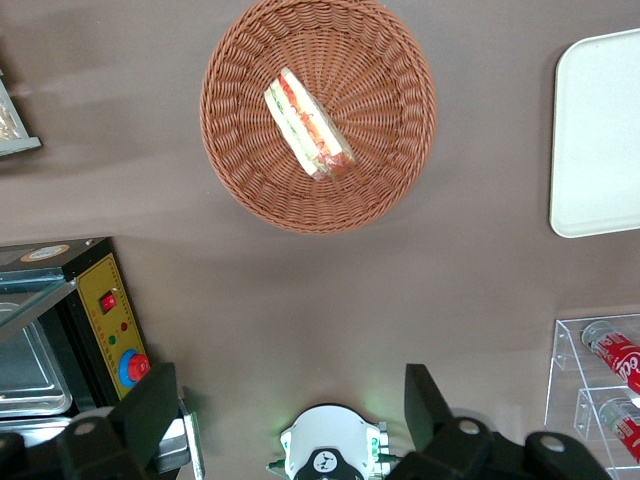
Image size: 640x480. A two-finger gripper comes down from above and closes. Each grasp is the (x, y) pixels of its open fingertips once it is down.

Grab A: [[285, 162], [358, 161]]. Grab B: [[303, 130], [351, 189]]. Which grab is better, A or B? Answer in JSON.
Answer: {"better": "A", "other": "slips"}

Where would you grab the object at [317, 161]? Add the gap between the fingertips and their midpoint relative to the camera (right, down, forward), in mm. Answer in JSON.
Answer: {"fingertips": [[321, 186], [337, 119]], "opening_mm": 78, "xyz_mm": [7, -105, 444]}

